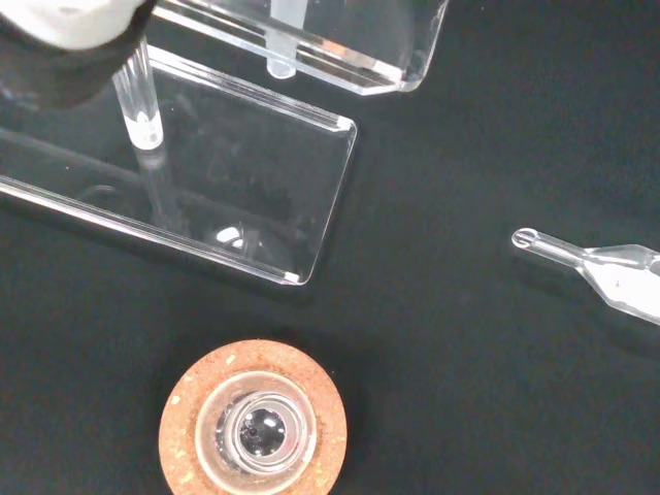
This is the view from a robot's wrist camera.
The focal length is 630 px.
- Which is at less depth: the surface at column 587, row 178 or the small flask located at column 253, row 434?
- The small flask located at column 253, row 434.
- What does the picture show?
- Clear trays, a round glass vessel in a cork ring and a narrow-necked transparent item lie on a dark surface, with part of a dark and white object at the top left.
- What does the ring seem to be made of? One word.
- Cork
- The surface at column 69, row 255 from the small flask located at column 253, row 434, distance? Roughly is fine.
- 12 cm.
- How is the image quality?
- The photo is fairly clear but a little soft, with bright reflections on the transparent items.
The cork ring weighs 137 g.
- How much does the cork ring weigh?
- The cork ring weighs 137 g.
